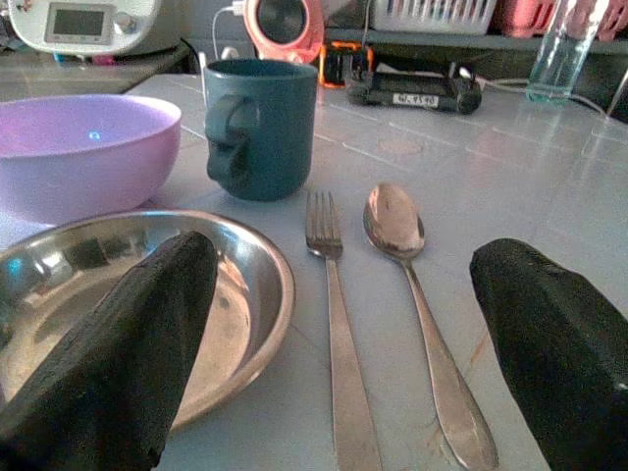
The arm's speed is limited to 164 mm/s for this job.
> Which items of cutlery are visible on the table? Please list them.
Fork, spoon
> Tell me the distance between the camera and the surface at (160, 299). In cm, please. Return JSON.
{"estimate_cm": 7.0}
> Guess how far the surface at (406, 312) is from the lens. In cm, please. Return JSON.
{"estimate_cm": 20.6}
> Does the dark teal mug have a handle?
Yes, the dark teal mug has a handle.
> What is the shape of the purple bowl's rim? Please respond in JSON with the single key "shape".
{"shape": "round"}
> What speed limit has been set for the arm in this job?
The arm's speed limit is 164 mm/s.
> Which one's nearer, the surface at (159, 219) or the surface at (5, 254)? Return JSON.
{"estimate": "surface at (5, 254)"}
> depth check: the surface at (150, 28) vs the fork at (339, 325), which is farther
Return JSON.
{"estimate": "surface at (150, 28)"}
